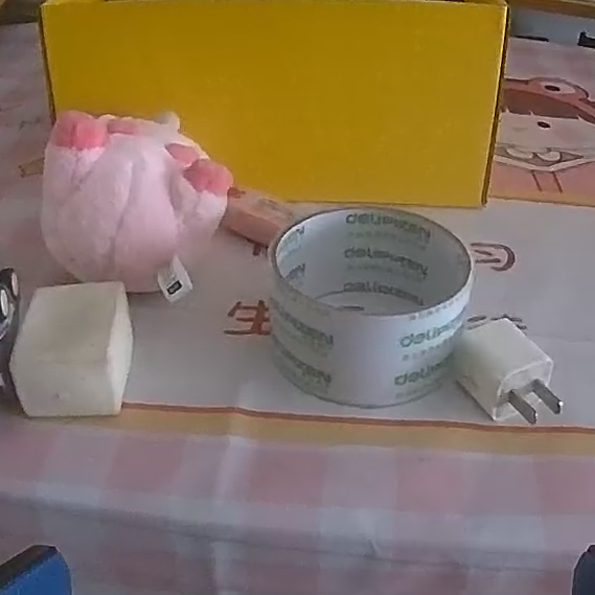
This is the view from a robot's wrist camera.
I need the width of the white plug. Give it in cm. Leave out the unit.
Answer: 3.3
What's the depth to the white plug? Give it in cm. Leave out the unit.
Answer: 28.9
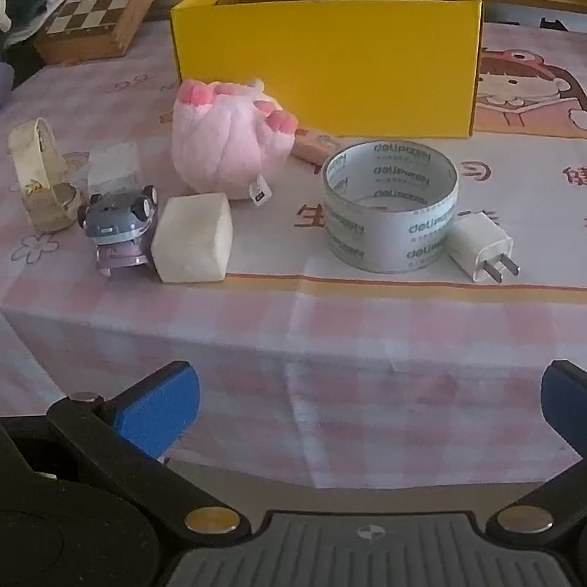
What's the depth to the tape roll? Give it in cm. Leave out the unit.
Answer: 28.5
